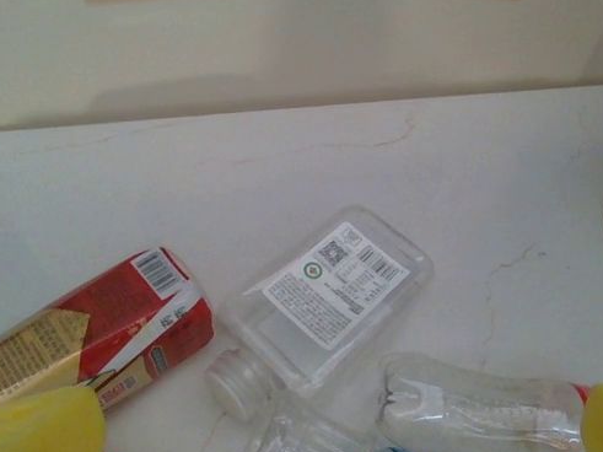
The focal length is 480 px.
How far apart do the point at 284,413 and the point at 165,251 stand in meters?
0.128

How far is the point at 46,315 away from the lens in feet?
0.898

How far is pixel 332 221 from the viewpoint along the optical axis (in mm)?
349

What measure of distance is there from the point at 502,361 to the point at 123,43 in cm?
40.0

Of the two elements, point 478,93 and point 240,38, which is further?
point 478,93

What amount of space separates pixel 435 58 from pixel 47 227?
0.408 meters

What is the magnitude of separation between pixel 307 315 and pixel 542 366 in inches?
7.41

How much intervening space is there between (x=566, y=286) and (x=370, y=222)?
0.621ft

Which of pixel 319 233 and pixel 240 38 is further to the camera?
pixel 240 38

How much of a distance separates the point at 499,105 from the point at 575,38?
0.117 meters

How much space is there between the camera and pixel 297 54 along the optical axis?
47.0 centimetres

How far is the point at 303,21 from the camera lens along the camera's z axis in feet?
1.457

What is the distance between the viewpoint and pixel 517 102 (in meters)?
0.557

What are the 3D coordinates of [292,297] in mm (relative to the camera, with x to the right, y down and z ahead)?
(-5, 46, 309)

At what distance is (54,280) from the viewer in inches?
14.11

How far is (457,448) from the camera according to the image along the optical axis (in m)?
0.281

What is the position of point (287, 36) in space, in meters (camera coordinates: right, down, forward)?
(-0.012, -0.176, 0.451)

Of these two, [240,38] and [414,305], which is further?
[240,38]

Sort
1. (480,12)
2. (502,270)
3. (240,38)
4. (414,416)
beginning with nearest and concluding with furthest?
(414,416) < (502,270) < (240,38) < (480,12)

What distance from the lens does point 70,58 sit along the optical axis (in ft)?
1.371

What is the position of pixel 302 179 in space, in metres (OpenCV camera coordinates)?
(0.002, -0.042, 0.444)

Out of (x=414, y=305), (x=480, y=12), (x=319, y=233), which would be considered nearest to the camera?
(x=319, y=233)

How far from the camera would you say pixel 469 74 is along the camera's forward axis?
0.544m
